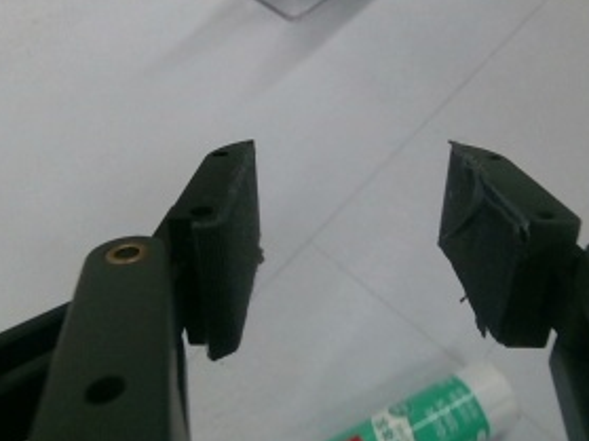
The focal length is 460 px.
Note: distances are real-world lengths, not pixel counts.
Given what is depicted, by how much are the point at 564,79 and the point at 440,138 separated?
0.299 ft

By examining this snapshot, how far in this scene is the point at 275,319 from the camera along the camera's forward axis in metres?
0.200

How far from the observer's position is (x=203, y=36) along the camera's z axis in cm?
28.5

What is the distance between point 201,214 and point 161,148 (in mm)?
172

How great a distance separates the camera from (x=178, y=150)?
24.5 cm

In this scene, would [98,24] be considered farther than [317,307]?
Yes

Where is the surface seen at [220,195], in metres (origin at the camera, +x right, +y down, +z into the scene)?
(-0.014, -0.005, 0.091)

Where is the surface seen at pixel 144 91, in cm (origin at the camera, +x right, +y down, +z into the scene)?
(-8.5, -7.3, 26.5)

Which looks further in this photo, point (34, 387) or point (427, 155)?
point (427, 155)

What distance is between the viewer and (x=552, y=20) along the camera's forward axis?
0.283 meters

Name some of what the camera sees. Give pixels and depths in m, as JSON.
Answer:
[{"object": "green label", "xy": [410, 423], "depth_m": 0.158}]

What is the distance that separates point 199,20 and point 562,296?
0.905 feet

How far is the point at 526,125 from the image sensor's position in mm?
244

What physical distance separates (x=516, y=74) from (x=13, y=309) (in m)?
0.288

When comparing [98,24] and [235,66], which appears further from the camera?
[98,24]

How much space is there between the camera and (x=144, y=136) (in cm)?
25.0

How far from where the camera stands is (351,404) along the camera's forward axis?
0.182 meters

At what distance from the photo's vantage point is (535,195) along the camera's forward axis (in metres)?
0.087
